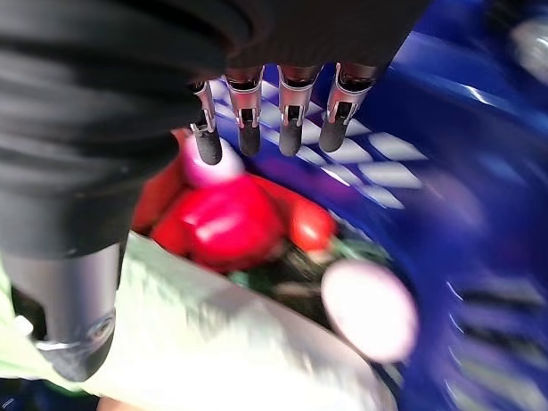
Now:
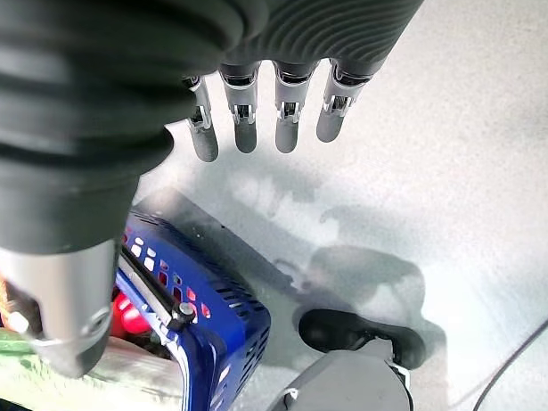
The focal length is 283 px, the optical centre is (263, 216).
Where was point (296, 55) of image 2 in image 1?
on the gripper
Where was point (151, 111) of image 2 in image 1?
on the gripper
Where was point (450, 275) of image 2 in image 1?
out of view
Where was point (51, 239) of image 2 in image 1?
on the gripper
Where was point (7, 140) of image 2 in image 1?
on the gripper
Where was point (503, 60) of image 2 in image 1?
out of view
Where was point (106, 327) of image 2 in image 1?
on the gripper
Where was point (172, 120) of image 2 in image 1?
on the gripper
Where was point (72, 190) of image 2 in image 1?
on the gripper
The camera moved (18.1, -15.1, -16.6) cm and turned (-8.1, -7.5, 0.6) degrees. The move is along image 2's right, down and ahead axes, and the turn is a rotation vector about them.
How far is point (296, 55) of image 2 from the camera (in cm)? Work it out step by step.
Same point in image 1: it moves with the camera, so can't triangulate
Depth ≈ 8.4 cm
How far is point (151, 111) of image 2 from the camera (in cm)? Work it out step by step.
Same point in image 1: it moves with the camera, so can't triangulate
Depth ≈ 5.3 cm
